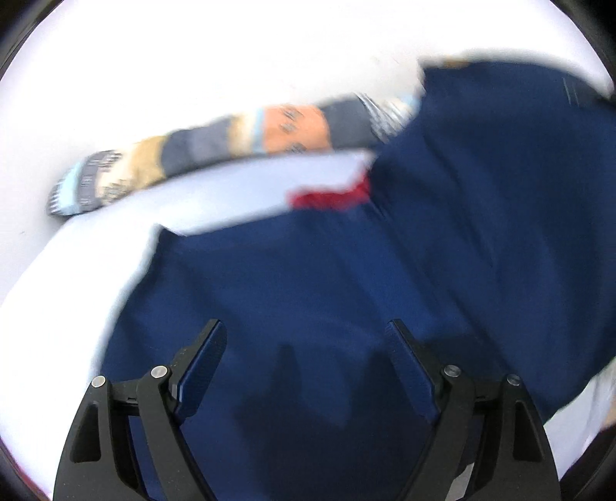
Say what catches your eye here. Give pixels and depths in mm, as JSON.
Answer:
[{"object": "long patchwork bolster", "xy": [230, 153], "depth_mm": 556}, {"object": "large navy blue garment", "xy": [346, 278], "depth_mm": 204}, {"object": "red cloth", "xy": [330, 196], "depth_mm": 317}, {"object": "pale bed sheet", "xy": [246, 185], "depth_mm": 459}]

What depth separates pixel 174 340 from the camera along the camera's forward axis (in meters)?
0.159

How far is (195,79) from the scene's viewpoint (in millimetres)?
767

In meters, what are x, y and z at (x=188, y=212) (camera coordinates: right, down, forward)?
(-0.223, -0.086, 0.403)

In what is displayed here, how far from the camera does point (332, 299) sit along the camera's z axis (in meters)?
0.187

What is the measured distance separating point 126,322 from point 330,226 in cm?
24.8

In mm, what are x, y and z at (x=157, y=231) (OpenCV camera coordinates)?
(-205, -36, 278)

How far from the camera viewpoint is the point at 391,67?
84.4 centimetres

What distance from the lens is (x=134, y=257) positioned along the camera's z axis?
31.3 centimetres

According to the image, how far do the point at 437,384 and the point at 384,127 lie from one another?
58.8cm

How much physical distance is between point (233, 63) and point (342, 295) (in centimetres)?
112.7

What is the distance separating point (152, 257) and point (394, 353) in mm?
276

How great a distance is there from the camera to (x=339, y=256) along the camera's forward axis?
22.9 cm

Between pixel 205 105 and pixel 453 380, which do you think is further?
pixel 205 105

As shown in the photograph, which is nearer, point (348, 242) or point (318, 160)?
point (348, 242)

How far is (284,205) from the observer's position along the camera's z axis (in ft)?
1.224

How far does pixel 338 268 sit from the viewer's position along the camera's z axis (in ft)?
0.707

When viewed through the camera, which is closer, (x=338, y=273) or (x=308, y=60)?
(x=338, y=273)
